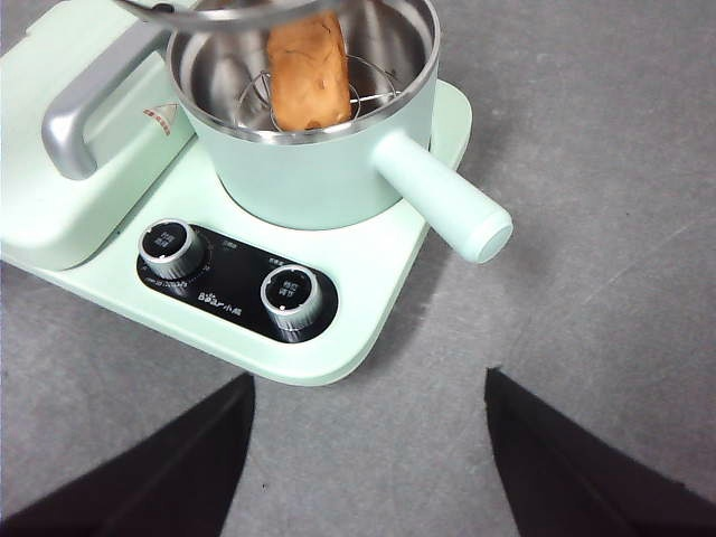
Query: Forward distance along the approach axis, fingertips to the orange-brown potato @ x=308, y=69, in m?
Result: 0.198
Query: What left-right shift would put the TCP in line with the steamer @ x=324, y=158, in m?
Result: 0.023 left
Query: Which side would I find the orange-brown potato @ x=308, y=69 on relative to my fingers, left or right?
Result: left
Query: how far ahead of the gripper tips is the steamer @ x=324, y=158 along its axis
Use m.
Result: 0.168
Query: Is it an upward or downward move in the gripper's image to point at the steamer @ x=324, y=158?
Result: up
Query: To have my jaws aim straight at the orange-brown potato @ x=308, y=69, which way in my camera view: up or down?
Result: up
